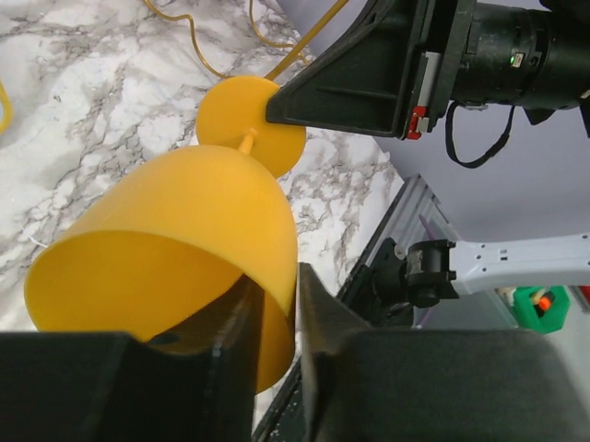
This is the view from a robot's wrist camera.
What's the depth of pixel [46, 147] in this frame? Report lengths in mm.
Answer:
~363 millimetres.
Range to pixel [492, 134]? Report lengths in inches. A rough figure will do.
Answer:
~26 inches.
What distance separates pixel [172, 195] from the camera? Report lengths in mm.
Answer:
~112 millimetres.
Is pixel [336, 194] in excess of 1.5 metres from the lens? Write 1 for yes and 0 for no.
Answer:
0
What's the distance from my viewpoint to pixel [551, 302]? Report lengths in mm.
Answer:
~953 millimetres.
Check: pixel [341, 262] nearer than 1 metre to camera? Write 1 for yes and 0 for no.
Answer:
1
